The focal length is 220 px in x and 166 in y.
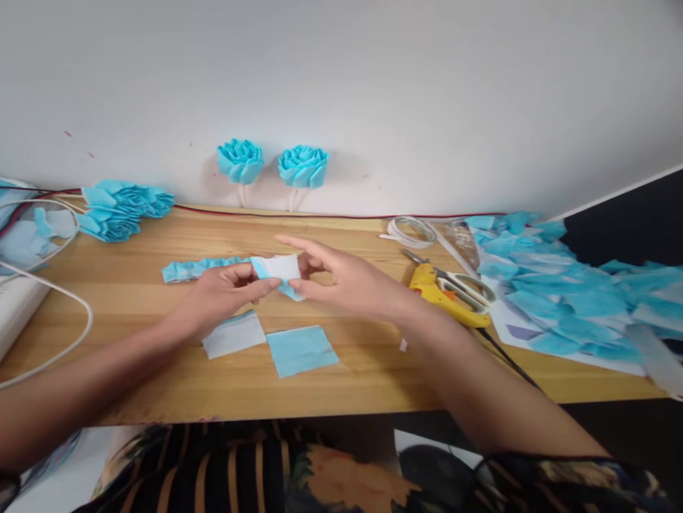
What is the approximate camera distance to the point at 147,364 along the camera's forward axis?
15.2cm

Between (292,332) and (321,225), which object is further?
(321,225)

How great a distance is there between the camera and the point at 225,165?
0.838ft

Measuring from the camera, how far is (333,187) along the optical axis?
457mm

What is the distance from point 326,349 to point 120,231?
35.2cm

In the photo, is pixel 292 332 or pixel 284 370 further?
pixel 292 332

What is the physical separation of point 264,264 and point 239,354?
147 millimetres

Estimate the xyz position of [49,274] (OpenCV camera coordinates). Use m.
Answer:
(-0.372, 0.033, 0.191)

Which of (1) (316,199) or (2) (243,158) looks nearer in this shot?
(2) (243,158)

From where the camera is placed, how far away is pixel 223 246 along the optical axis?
1.078 feet

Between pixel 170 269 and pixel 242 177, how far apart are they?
19.3cm

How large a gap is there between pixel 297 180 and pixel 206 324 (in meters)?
0.25

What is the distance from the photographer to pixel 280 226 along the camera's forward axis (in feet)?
1.31

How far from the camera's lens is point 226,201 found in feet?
1.20

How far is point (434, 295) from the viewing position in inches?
15.41

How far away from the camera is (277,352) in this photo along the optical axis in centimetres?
25.8

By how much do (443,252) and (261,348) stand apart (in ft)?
1.34

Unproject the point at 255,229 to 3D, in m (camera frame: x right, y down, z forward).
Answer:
(-0.149, -0.065, 0.375)

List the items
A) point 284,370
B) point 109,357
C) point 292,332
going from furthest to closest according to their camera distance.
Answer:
point 292,332 > point 284,370 > point 109,357

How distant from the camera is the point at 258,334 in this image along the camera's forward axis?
0.851ft

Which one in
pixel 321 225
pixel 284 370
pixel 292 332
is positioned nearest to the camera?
pixel 284 370

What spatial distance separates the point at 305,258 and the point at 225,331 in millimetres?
153

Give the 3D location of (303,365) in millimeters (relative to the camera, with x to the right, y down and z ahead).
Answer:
(-44, 169, 261)
